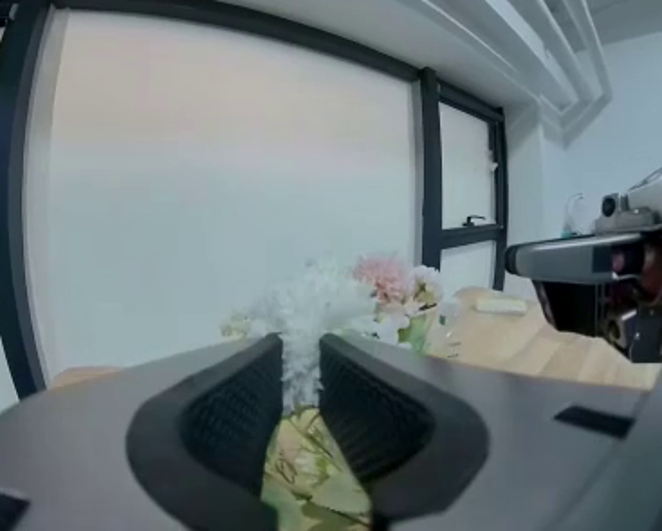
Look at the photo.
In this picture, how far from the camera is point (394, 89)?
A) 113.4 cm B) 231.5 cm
A)
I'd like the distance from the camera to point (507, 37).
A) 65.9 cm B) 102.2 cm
B)
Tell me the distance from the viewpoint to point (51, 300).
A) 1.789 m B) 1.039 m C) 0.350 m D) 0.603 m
D)
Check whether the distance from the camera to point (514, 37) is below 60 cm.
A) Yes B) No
B)
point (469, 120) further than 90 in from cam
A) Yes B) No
B)
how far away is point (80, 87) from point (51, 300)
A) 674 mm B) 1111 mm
A)
